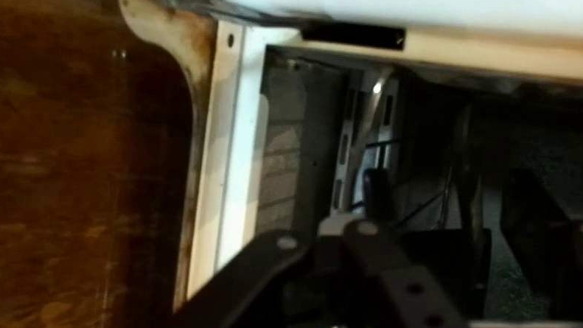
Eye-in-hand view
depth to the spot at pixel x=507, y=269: 353mm
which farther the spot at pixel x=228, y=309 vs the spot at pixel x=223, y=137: the spot at pixel x=223, y=137
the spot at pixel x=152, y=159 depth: 183mm
